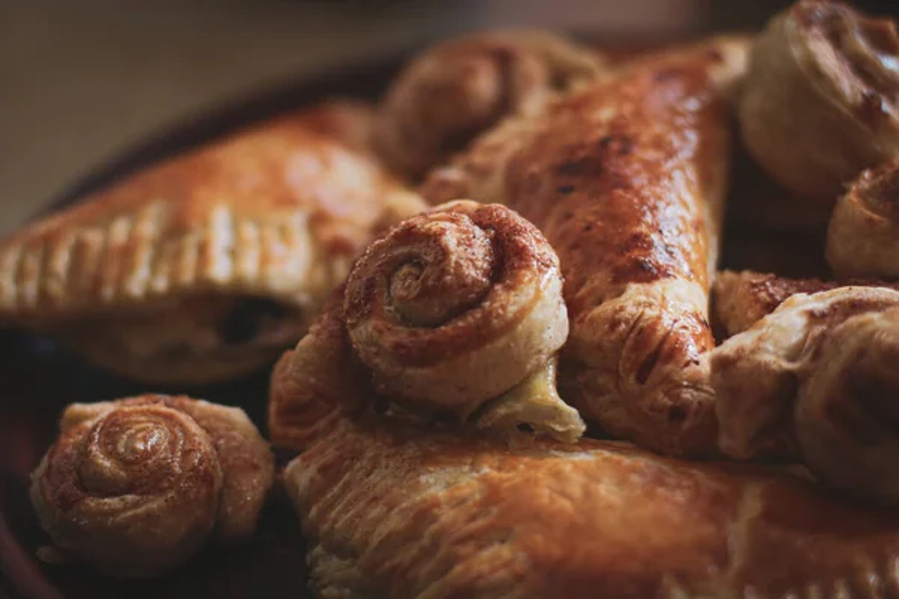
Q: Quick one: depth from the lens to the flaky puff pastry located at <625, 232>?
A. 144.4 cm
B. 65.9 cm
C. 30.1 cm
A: C. 30.1 cm
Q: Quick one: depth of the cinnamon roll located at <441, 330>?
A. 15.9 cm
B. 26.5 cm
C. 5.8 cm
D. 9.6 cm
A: B. 26.5 cm
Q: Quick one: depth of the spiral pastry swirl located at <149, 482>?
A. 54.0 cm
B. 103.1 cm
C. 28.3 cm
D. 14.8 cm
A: C. 28.3 cm
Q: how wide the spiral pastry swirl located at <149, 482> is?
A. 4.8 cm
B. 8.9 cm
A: A. 4.8 cm
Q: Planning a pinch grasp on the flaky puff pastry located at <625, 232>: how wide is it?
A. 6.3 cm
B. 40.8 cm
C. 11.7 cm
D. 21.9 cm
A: A. 6.3 cm
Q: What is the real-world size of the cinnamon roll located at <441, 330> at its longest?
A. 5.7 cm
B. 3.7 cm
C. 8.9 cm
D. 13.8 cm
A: A. 5.7 cm
